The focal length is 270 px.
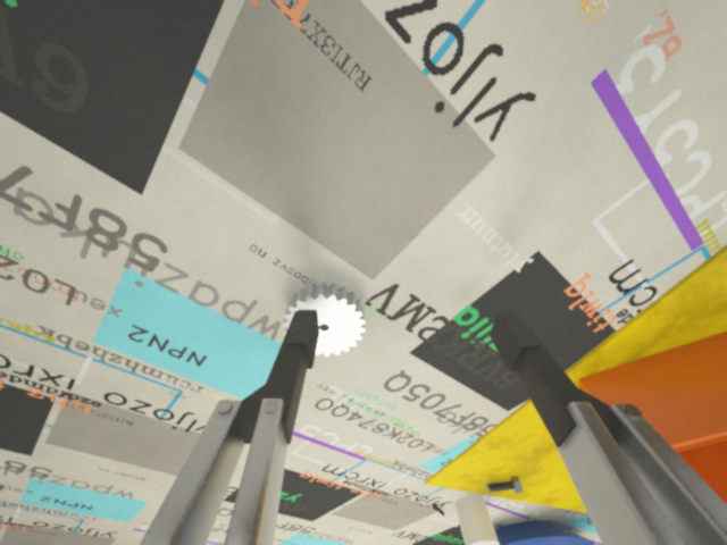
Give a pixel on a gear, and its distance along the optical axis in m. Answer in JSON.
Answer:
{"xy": [332, 313], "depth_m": 0.151}

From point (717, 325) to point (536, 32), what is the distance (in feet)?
0.744

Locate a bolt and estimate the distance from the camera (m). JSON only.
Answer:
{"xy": [506, 485], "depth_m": 0.287}

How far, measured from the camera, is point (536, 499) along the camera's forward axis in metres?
0.327

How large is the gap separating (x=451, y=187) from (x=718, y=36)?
108 millimetres

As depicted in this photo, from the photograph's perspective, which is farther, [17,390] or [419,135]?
[17,390]

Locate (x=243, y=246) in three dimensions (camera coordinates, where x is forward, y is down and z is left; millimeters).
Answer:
(141, -13, 61)

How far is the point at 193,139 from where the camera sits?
11.4 cm

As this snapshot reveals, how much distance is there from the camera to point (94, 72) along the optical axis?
10.1 cm

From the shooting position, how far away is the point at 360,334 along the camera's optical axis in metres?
0.162

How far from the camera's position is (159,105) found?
0.108 metres

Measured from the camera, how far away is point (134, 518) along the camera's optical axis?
0.314m

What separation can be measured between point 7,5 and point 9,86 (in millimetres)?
26

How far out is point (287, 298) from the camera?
159mm

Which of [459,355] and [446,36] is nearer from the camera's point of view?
[446,36]

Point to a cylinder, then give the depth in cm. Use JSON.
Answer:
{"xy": [475, 521], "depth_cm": 30.1}

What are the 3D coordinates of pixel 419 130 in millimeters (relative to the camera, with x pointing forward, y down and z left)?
(116, -60, -24)

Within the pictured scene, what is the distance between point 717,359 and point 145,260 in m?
0.348

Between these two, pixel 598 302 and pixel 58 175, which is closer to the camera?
pixel 58 175

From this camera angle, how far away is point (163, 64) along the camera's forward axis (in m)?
0.101
